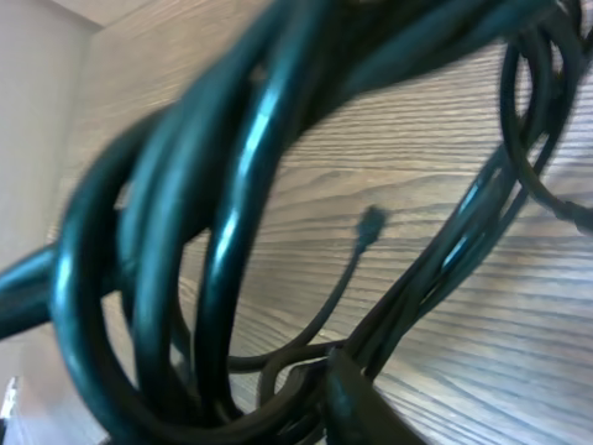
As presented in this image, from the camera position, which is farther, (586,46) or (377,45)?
(586,46)

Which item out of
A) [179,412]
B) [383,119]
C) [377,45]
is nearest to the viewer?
[179,412]

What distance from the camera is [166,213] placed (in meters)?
0.069

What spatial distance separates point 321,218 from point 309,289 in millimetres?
57

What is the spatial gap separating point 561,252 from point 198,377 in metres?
0.207

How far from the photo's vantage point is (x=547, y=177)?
8.72 inches

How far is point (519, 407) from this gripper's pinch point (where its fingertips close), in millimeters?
180

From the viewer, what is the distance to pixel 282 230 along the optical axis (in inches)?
13.54

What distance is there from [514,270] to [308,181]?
6.54 inches

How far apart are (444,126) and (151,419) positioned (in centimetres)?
25.2

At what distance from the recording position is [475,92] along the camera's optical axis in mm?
255

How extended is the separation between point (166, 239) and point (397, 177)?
23.3 cm

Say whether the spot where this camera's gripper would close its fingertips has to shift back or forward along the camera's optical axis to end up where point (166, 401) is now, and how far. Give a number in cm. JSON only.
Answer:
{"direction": "back", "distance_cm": 2.4}

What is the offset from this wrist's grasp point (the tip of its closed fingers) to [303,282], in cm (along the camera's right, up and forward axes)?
(1.0, -1.3, 22.5)

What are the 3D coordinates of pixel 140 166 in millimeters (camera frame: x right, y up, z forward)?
(-29, 10, 73)

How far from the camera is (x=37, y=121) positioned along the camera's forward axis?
72.4cm

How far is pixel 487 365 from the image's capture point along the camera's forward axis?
0.742 feet

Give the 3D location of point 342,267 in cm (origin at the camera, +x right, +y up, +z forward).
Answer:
(3.4, -3.3, 29.8)

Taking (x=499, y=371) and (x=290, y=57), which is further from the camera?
(x=499, y=371)

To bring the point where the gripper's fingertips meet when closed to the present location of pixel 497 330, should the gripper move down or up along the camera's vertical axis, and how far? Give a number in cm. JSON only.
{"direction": "down", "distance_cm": 2.5}

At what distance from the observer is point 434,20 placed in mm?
91

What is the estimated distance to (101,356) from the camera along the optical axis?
0.069 metres

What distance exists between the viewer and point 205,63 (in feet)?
1.532

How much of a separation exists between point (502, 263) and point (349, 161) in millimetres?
130

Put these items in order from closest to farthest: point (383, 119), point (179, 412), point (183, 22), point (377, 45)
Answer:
point (179, 412) < point (377, 45) < point (383, 119) < point (183, 22)

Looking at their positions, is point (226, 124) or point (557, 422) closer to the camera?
point (226, 124)

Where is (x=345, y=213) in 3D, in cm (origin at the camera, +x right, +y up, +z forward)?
(3.6, 0.7, 30.4)
